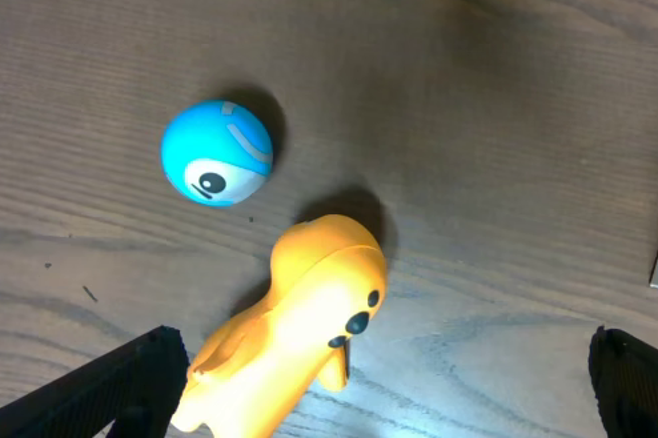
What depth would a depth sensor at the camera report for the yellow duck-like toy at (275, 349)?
about 210 millimetres
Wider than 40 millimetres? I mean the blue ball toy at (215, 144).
yes
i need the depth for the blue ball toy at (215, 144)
about 219 millimetres
